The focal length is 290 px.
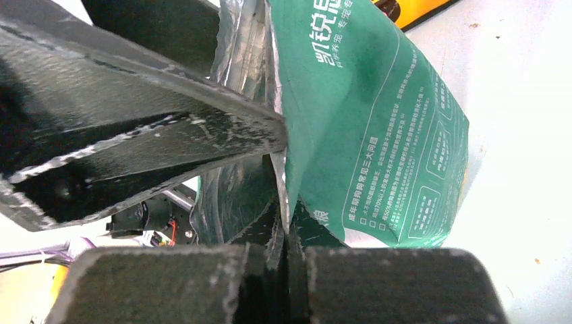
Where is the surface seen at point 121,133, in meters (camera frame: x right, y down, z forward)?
(-0.048, -0.009, 0.084)

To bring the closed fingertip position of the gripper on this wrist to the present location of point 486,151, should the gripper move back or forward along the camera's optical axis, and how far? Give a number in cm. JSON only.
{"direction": "forward", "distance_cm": 22.1}

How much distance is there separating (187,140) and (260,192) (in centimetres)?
4.1

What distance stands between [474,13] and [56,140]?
0.50 m

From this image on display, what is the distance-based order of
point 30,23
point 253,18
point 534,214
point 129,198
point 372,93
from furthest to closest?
1. point 534,214
2. point 372,93
3. point 253,18
4. point 129,198
5. point 30,23

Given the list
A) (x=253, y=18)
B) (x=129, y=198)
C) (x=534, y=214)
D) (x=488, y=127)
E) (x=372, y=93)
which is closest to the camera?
(x=129, y=198)

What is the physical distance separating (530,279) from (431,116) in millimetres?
305

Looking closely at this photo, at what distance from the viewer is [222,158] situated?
10.4 centimetres

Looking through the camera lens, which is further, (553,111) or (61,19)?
(553,111)

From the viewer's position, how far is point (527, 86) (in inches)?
14.14

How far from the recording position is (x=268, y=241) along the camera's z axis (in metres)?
0.08

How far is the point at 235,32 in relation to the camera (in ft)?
0.43

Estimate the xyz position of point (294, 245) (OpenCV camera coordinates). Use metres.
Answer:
(0.002, 0.023, 0.080)

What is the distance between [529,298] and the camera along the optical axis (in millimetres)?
332

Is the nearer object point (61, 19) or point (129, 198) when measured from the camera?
point (61, 19)

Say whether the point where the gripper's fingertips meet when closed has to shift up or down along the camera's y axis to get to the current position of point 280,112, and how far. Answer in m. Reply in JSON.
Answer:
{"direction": "up", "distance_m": 0.036}

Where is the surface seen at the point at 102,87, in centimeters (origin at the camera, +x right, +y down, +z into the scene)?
(-4.8, -2.0, 7.4)

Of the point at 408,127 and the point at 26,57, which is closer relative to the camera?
the point at 26,57

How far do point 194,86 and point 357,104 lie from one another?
9.0 cm

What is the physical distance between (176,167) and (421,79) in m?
0.14

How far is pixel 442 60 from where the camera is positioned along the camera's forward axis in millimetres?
409

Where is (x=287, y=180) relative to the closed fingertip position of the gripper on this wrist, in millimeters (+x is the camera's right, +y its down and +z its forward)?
(0, -11, -45)

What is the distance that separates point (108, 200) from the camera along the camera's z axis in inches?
3.76

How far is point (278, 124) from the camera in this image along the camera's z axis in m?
0.10

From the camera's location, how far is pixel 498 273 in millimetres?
348

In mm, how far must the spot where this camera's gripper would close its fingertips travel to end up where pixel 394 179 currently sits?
62

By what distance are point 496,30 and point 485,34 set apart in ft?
0.04
